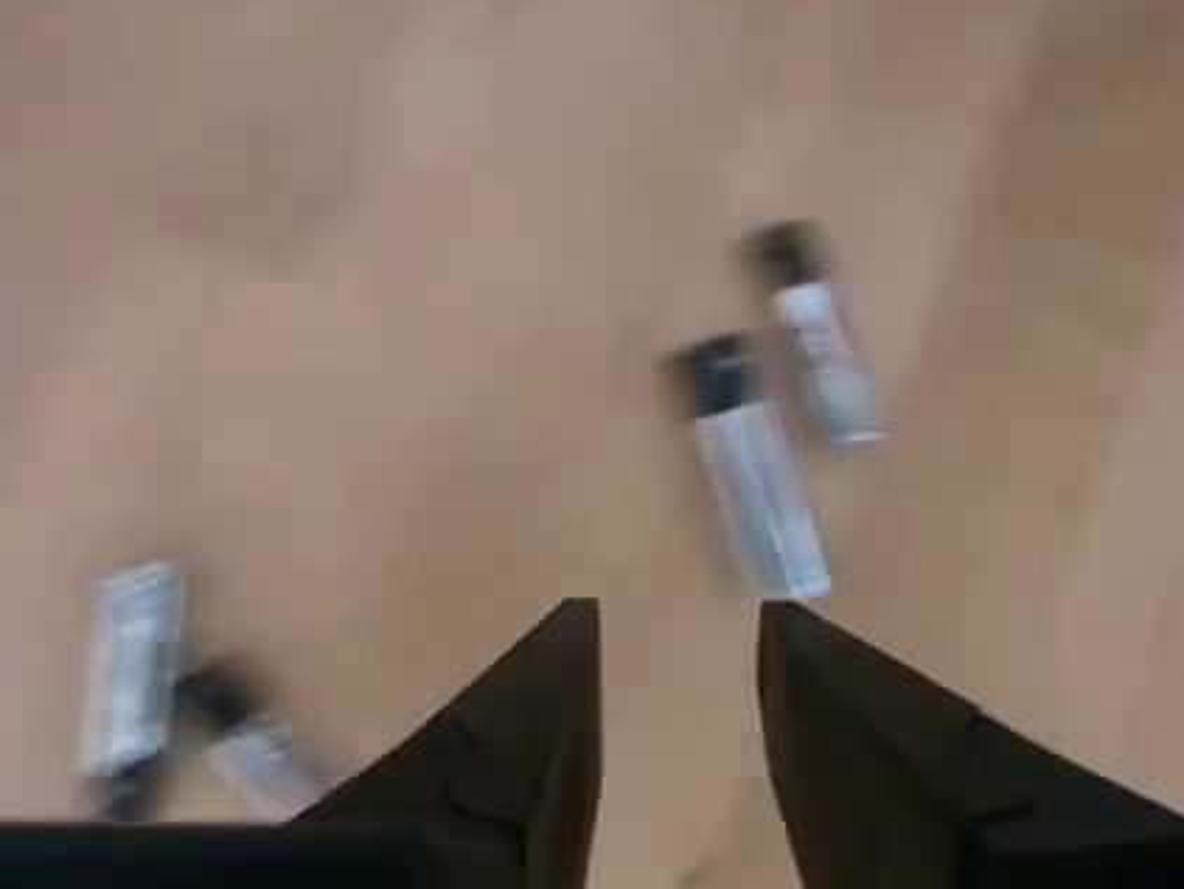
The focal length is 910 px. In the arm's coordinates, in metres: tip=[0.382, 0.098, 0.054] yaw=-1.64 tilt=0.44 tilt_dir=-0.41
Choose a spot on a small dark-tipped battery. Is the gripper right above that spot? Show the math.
Small dark-tipped battery: pixel (784, 248)
Spot straight below the gripper: (622, 609)
Error right in the picture ~ 0.030 m
Error up in the picture ~ 0.065 m
Picture right, in the arm's axes = (cos(yaw), sin(yaw)) = (cos(-1.64), sin(-1.64)) = (-0.069, -0.998)
Picture up, in the arm's axes = (-sin(yaw), cos(yaw)) = (0.998, -0.069)
Move = error right * picture right + error up * picture up = 0.030 * (-0.069, -0.998) + 0.065 * (0.998, -0.069) = (0.063, -0.034) m
Goal = tip + move = (0.382, 0.098) + (0.063, -0.034) = (0.445, 0.064) m
Length of the move = sqrt(0.063**2 + (-0.034)**2) = 0.072 m
Lined up (within 0.02 m)? 0.072 >= 0.02, so no
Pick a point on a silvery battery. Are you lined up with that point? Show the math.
Silvery battery: pixel (770, 525)
Spot straight below the gripper: (622, 609)
Error right in the picture ~ 0.025 m
Error up in the picture ~ 0.015 m
Picture right, in the arm's axes = (cos(yaw), sin(yaw)) = (cos(-1.64), sin(-1.64)) = (-0.069, -0.998)
Picture up, in the arm's axes = (-sin(yaw), cos(yaw)) = (0.998, -0.069)
Move = error right * picture right + error up * picture up = 0.025 * (-0.069, -0.998) + 0.015 * (0.998, -0.069) = (0.013, -0.026) m
Goal = tip + move = (0.382, 0.098) + (0.013, -0.026) = (0.395, 0.072) m
Length of the move = sqrt(0.013**2 + (-0.026)**2) = 0.029 m
Lined up (within 0.02 m)? 0.029 >= 0.02, so no
